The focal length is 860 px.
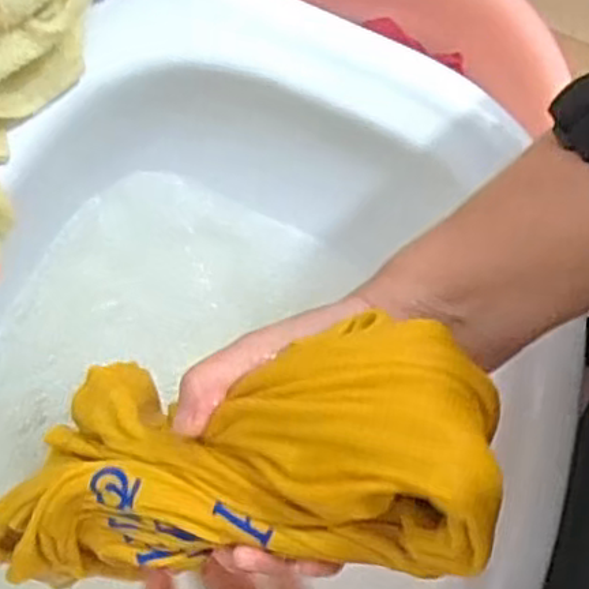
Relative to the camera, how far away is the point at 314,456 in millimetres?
282

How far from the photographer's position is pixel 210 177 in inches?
20.78

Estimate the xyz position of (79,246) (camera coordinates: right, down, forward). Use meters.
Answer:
(-0.135, -0.030, 0.533)

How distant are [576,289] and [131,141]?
0.950ft

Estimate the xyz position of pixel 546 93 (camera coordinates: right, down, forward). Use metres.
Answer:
(0.262, -0.210, 0.917)

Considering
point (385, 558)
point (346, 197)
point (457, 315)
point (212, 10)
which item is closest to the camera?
point (385, 558)

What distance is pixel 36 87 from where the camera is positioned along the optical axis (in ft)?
1.440

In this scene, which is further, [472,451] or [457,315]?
[457,315]

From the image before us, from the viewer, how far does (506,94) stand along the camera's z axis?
0.927m

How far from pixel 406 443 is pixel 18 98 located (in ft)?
0.947

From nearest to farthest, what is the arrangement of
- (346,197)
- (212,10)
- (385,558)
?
(385,558) < (212,10) < (346,197)

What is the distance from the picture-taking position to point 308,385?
28.8cm

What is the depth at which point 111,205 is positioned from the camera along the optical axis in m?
0.530

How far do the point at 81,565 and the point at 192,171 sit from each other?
254 millimetres

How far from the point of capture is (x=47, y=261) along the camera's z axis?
20.77 inches

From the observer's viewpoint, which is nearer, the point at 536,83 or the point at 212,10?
the point at 212,10

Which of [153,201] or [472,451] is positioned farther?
[153,201]

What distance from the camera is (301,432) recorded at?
0.929ft

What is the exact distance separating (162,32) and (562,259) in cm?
26.0

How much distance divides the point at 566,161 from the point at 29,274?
0.337 m

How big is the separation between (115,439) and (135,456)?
2.3 cm

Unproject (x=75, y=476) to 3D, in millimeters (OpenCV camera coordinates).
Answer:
(-86, 72, 331)

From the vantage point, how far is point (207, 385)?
12.63 inches
